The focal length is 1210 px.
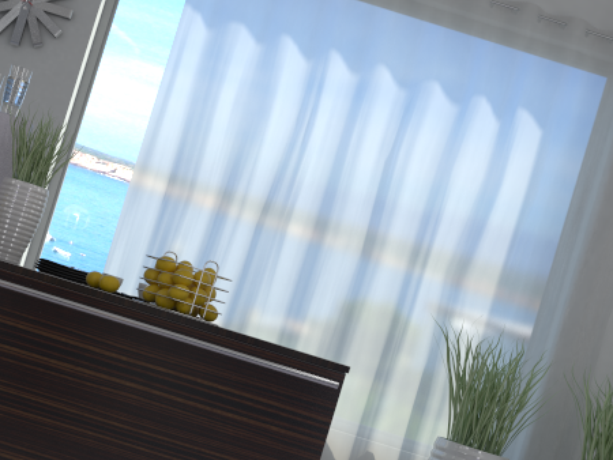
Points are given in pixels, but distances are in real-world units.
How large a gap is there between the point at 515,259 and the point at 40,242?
8.81 ft

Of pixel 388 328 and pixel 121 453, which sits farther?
pixel 388 328

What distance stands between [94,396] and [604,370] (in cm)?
448

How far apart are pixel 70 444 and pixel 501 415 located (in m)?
3.51

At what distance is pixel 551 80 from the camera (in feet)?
23.2

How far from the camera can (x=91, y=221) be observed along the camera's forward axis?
6844 millimetres

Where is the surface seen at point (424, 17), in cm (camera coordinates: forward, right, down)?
(696, 65, -119)

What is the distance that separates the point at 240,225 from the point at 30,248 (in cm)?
120

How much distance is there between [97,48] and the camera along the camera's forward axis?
6.88m

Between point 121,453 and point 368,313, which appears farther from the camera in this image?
point 368,313

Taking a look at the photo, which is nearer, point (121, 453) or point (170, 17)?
point (121, 453)

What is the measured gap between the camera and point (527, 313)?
22.9ft

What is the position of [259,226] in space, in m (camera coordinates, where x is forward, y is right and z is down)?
(6.75, -0.26, -0.02)

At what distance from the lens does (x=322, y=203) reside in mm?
6814

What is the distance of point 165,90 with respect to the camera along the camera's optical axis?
6772mm

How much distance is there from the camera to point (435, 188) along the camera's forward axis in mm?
6933

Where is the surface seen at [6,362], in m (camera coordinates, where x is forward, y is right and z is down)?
(3.21, -0.82, 0.36)

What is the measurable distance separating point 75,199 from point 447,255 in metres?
2.12

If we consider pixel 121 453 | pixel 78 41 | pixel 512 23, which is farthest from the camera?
pixel 512 23

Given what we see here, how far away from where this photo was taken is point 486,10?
7.03 m

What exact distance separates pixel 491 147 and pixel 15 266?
13.7 feet

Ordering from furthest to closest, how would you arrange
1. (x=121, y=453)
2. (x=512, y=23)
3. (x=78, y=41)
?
(x=512, y=23)
(x=78, y=41)
(x=121, y=453)

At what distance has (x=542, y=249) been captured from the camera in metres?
7.04
